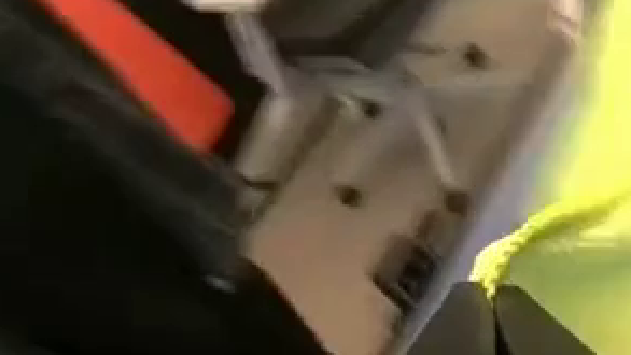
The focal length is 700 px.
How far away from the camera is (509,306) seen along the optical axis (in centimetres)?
9.2

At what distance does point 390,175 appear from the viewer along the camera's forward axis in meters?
1.87

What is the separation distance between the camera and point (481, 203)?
62.6 centimetres

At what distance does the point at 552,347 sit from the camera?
0.255 ft
